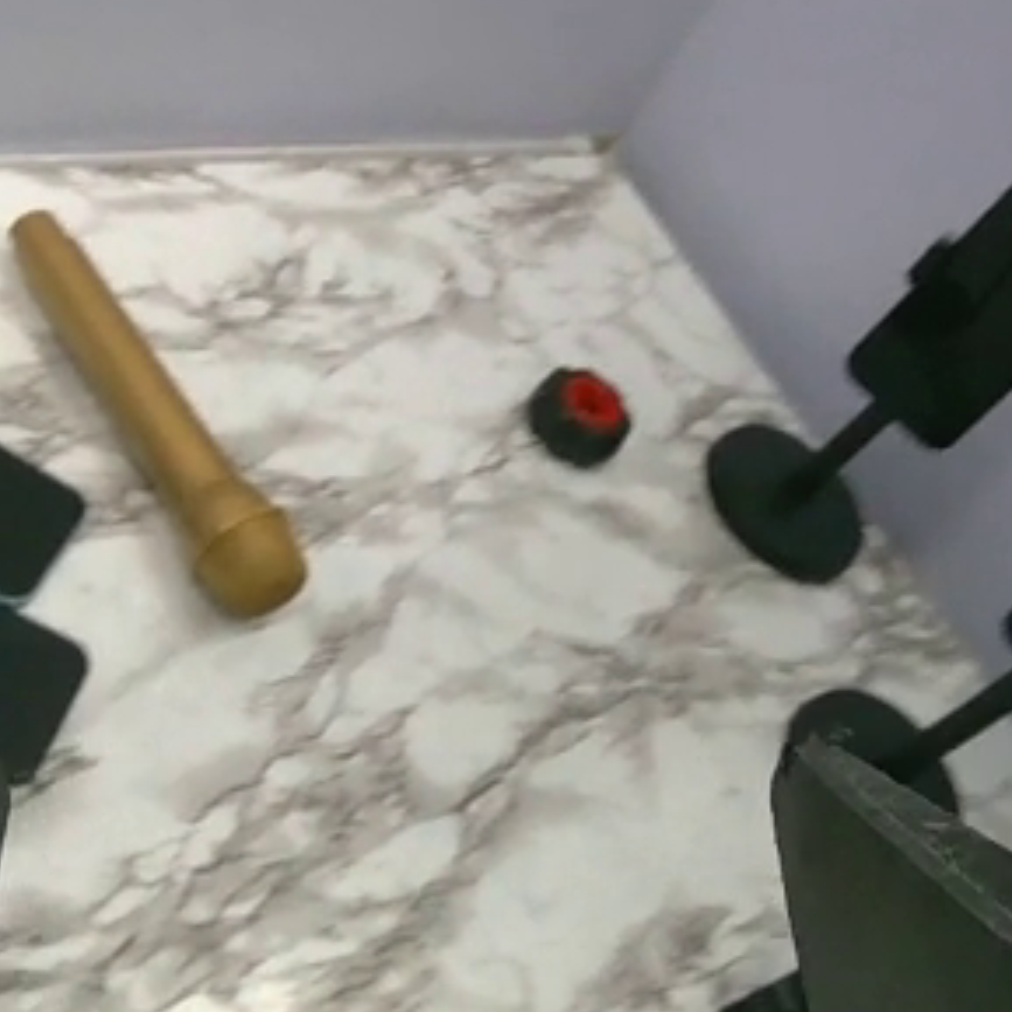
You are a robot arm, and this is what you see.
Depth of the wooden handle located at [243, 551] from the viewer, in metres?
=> 0.587
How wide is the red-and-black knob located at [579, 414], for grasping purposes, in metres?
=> 0.057
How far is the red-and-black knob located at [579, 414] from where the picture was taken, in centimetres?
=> 76.5
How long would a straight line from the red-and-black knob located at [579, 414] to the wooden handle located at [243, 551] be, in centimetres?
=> 25.4
